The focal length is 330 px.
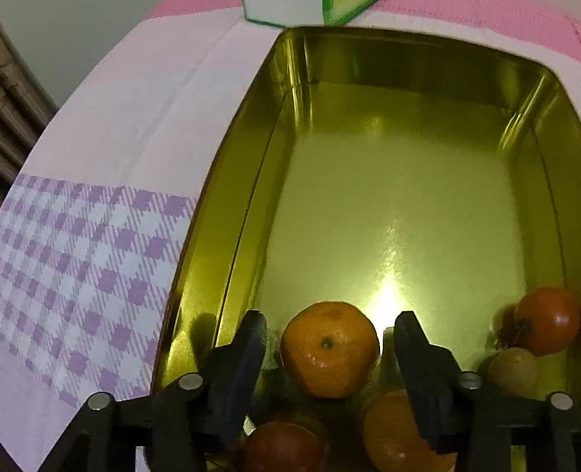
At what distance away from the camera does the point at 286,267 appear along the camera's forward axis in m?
0.15

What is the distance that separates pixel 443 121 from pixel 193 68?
0.20 metres

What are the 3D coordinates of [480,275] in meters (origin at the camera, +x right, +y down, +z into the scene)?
(0.091, 0.019, 0.138)

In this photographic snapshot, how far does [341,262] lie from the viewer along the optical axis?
0.498 feet

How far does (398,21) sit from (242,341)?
301mm

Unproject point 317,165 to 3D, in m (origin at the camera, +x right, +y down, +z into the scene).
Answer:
(0.014, -0.039, 0.178)

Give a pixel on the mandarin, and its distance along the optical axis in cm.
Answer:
[330, 348], 10.9 cm

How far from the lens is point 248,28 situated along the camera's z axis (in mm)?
265

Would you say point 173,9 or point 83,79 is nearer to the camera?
point 173,9

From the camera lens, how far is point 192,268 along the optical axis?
116mm

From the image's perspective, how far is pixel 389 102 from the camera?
192 mm

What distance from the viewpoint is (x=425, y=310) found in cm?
13.6

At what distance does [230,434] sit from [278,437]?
0.04 metres

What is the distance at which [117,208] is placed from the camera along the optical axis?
188 mm

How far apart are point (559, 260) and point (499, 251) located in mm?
40

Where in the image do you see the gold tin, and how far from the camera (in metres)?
(249,204), 0.169 metres

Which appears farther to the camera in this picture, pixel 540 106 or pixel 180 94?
pixel 180 94

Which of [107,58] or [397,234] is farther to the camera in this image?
[107,58]

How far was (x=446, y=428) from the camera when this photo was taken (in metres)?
0.06
